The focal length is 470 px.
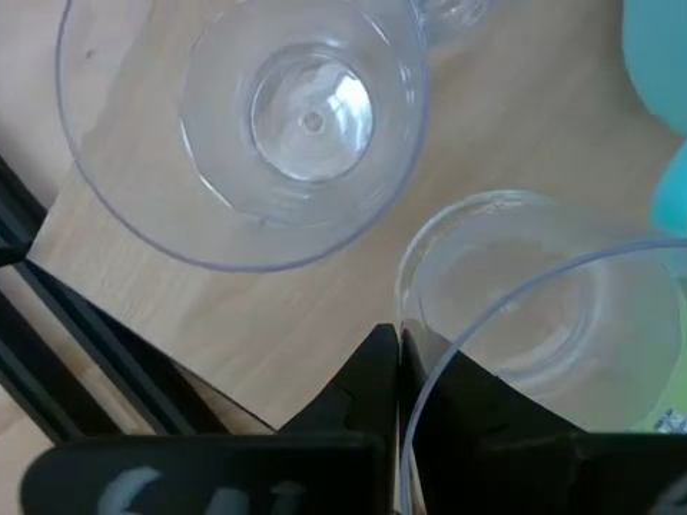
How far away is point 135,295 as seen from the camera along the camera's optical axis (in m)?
0.20

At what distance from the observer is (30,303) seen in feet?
0.84

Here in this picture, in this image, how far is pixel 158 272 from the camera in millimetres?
195

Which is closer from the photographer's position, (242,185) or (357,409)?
(357,409)

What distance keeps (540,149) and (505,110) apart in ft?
0.06

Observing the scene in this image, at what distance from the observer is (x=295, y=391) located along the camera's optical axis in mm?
200

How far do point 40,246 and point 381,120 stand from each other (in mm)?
151

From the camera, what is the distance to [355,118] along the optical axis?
0.17 meters

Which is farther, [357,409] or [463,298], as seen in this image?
[463,298]

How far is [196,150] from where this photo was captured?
0.18m

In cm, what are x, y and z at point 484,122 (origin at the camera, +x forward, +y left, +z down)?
(16.5, -5.0, -4.8)

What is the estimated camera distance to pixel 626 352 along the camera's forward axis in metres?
0.15

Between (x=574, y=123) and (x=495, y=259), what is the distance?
56 mm

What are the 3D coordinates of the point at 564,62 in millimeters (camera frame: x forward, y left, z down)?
(157, -76, -67)

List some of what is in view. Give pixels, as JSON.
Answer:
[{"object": "clear glass", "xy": [543, 306]}]

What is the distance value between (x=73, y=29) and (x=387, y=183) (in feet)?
0.56

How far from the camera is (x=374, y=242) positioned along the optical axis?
0.18 metres

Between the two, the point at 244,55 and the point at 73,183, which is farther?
the point at 73,183
